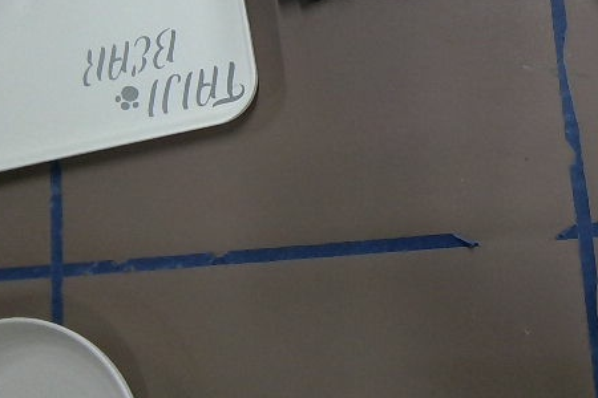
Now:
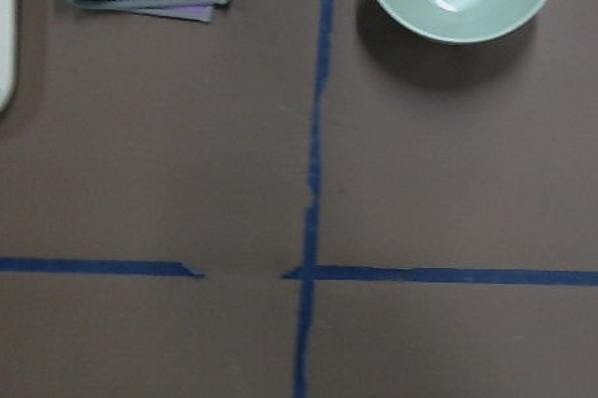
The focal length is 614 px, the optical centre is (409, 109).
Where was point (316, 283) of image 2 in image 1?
[595, 240]
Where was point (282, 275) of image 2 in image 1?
[557, 236]
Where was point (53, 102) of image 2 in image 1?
[296, 93]
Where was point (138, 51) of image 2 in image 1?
[370, 30]
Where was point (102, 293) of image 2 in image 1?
[378, 274]
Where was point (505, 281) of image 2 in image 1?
out of view
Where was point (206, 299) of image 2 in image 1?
[483, 268]
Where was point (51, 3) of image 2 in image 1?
out of view
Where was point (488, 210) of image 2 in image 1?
out of view
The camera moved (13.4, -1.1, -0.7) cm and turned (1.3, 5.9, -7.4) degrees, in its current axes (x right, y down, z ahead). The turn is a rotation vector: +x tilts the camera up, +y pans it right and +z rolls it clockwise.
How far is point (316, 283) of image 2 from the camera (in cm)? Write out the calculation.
In image 1: (595, 240)
Lens distortion: small
Corrected for the turn = (595, 240) rotated by (-1.3, -5.9, 7.4) degrees = (510, 270)
Disparity in x = 510 − 316 = 194 px
Pixels from centre = 510 − 409 = 101 px
Depth = (focal length × move right − pixels from centre × move ahead) / disparity = (614 × 13.4 − 101 × (-0.7)) / 194 = (8227.6 − (-70.7)) / 194 = 8298.3 / 194 = 42.8 cm
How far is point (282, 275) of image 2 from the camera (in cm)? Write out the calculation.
In image 1: (557, 236)
Lens distortion: small
Corrected for the turn = (557, 236) rotated by (-1.3, -5.9, 7.4) degrees = (474, 262)
Disparity in x = 474 − 282 = 192 px
Pixels from centre = 474 − 409 = 65 px
Depth = (focal length × move right − pixels from centre × move ahead) / disparity = (614 × 13.4 − 65 × (-0.7)) / 192 = (8227.6 − (-45.5)) / 192 = 8273.1 / 192 = 43.1 cm
